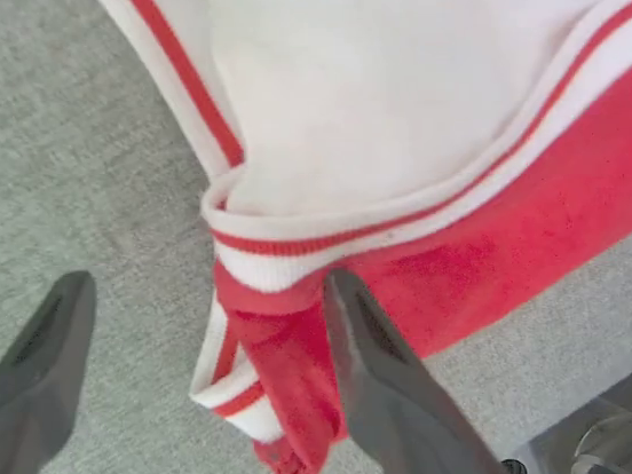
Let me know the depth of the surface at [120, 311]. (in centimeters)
~11 cm.
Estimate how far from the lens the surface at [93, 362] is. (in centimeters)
~12 cm.
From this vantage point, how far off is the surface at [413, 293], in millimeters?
~136 mm.
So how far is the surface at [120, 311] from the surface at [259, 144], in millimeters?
~45 mm.
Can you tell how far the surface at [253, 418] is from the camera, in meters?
~0.12 m.
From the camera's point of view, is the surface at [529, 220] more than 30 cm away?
No.
